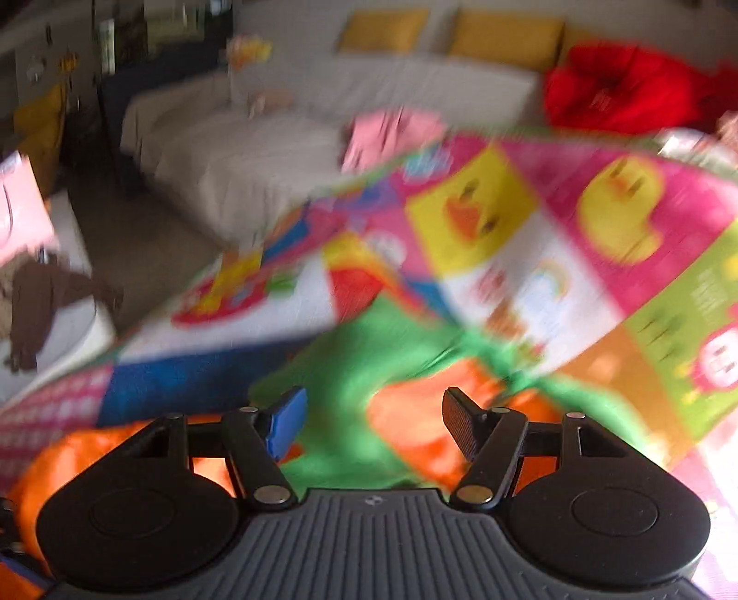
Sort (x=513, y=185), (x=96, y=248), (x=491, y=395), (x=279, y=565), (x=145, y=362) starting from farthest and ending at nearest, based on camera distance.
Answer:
(x=96, y=248)
(x=513, y=185)
(x=145, y=362)
(x=491, y=395)
(x=279, y=565)

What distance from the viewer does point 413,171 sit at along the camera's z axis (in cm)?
61.8

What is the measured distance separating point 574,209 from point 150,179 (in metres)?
2.024

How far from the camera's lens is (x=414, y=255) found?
0.520 meters

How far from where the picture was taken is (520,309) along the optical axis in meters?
0.408

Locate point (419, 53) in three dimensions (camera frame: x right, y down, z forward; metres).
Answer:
(0.182, -1.006, 1.058)

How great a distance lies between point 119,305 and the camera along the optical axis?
0.507m

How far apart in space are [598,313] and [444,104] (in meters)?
0.893

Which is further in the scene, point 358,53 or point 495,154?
point 358,53

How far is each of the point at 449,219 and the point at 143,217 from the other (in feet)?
5.646

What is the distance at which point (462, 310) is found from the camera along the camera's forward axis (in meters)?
0.446

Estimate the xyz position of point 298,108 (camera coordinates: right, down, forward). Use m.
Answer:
(-0.332, -0.900, 1.306)

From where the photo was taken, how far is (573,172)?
358 mm

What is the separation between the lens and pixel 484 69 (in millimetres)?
819

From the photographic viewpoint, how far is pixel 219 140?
102.4cm

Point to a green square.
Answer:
(706, 295)

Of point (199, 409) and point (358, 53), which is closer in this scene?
point (199, 409)

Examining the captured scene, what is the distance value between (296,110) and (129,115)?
1102 millimetres
